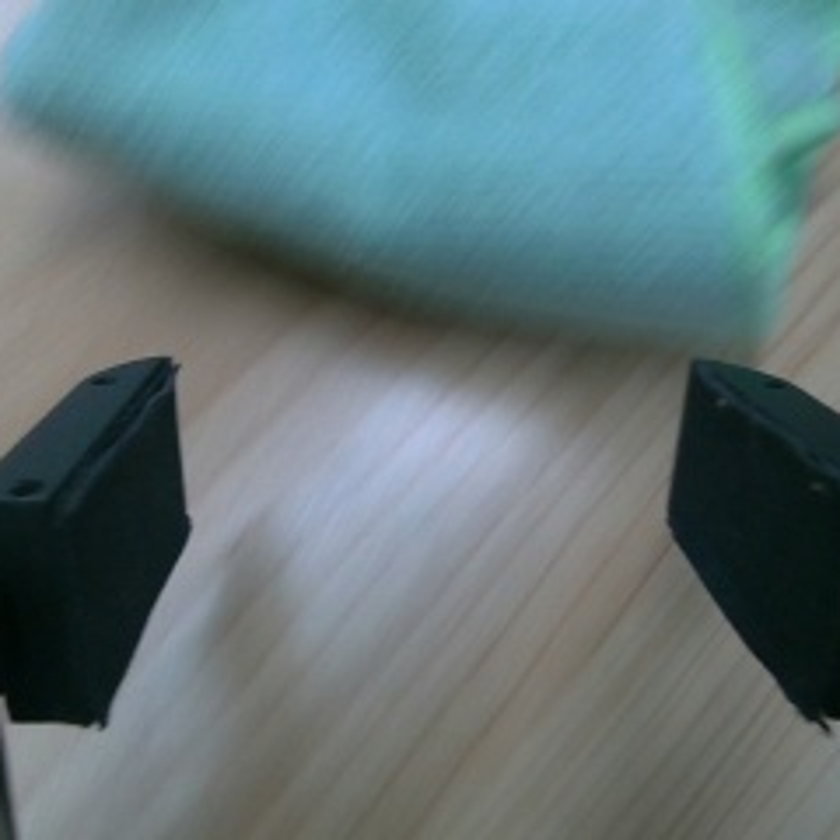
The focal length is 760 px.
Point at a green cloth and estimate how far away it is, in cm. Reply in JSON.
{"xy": [526, 162], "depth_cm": 12.2}
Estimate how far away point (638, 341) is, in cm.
14.0
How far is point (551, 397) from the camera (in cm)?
13.7
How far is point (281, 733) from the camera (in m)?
0.115
